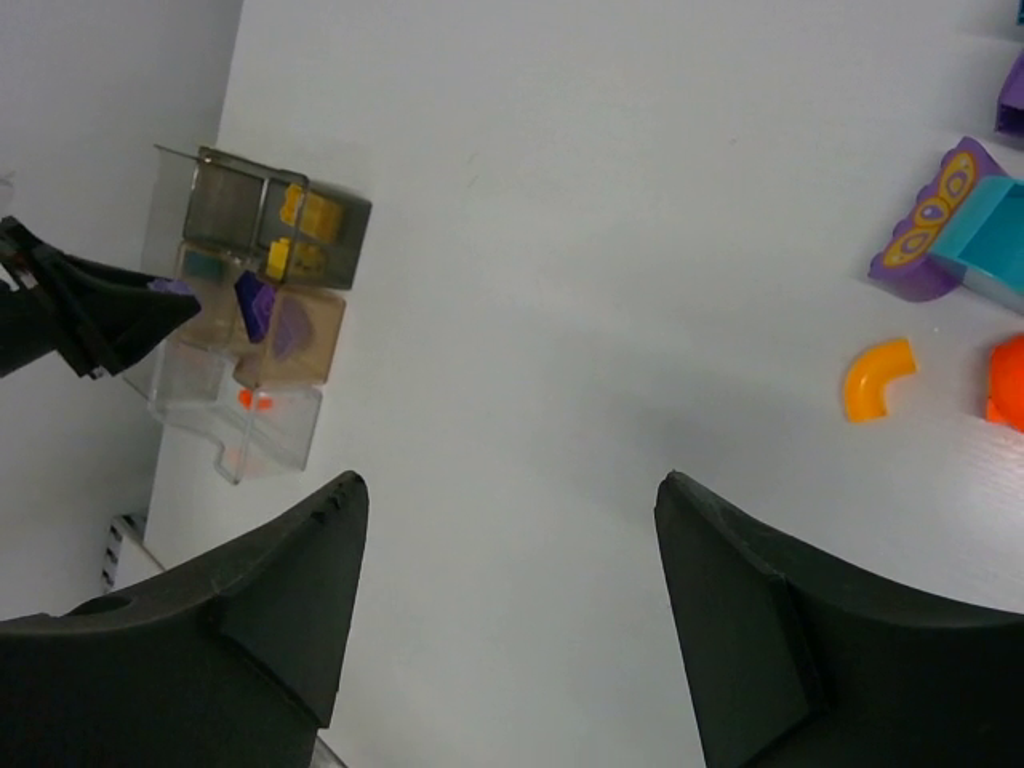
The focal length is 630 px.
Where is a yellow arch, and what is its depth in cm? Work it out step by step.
Position in the image: (887, 360)
Edge pixels: (848, 420), (904, 338)
Size in the image = sqrt((904 - 848)^2 + (420 - 338)^2) = 99 px
True size ≈ 4.4 cm
Distance = focal length * true size / size in the image = 630 * 4.4 / 99 = 28.0 cm
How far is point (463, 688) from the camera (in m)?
0.431
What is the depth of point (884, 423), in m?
0.287
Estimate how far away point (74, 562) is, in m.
0.743
